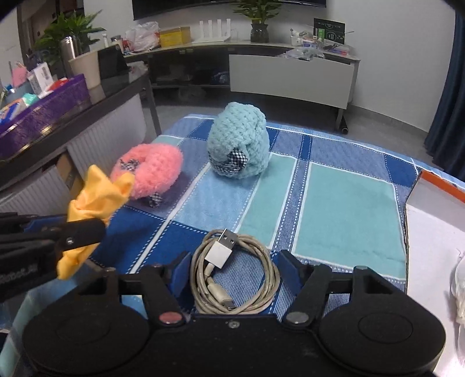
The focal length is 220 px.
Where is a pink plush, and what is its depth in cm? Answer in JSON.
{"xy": [157, 170], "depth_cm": 18.6}
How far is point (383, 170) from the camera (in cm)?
24.2
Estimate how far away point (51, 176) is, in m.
0.301
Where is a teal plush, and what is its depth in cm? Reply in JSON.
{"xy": [238, 143], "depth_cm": 18.9}
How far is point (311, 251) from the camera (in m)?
0.170
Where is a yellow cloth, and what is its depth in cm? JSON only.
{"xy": [100, 197], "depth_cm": 13.4}
